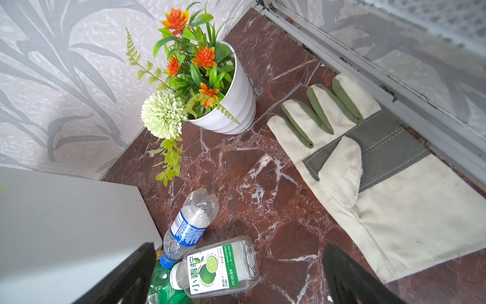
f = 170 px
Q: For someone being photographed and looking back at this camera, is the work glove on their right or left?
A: Left
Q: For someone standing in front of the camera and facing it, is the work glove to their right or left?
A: Left
